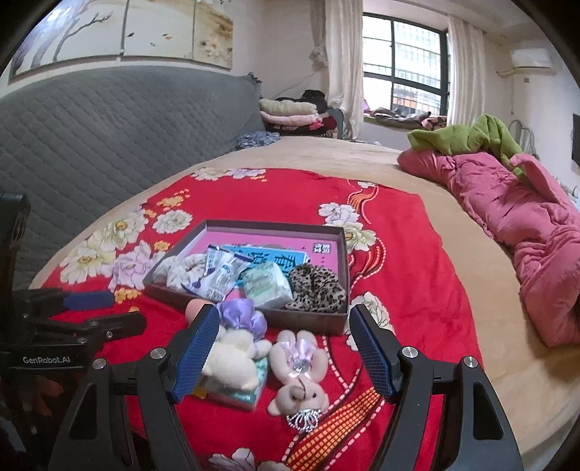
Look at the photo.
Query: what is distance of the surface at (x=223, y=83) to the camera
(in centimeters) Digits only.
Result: 113.6
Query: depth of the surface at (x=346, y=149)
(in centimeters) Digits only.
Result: 131.8
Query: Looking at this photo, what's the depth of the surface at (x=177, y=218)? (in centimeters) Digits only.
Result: 51.1
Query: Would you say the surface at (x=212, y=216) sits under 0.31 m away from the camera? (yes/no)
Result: no
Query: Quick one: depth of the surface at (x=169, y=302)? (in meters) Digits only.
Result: 0.291
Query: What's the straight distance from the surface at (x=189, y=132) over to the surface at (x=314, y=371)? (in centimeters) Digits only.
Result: 113.6
